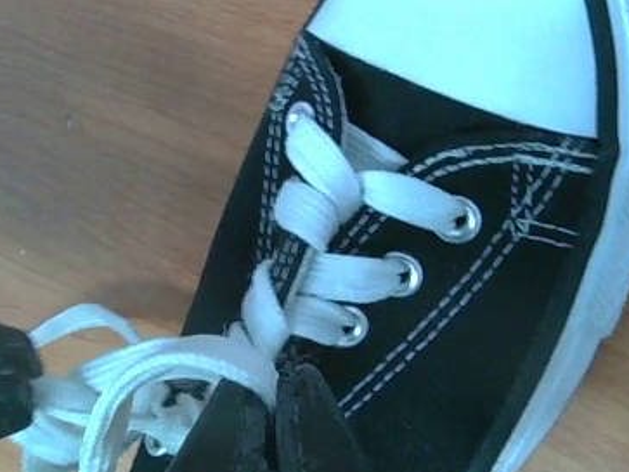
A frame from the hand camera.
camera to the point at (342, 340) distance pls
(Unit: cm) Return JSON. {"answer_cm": 15.1}
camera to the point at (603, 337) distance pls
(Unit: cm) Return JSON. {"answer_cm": 14.9}
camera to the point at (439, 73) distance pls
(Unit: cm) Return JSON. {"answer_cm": 14.1}
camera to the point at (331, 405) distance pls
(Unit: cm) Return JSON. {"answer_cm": 8.0}
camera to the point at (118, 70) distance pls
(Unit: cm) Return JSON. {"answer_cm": 22.9}
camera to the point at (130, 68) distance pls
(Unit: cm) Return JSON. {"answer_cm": 22.7}
